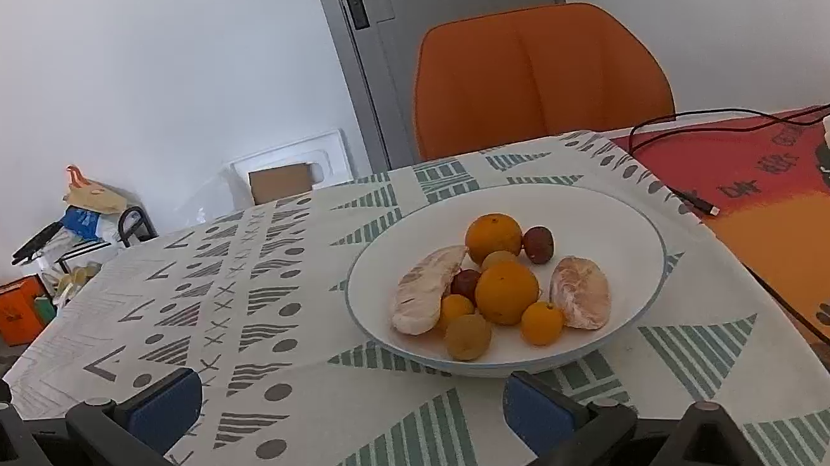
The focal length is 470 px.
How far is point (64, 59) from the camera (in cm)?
162.1
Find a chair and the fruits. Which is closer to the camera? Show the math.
Chair: pixel (539, 77), depth ≈ 75.9 cm
Fruits: pixel (504, 286), depth ≈ 26.6 cm
Depths: 26.6 < 75.9
Answer: fruits
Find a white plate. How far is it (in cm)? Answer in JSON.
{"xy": [628, 222], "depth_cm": 28.0}
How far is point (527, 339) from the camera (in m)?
0.253
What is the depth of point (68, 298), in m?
1.738
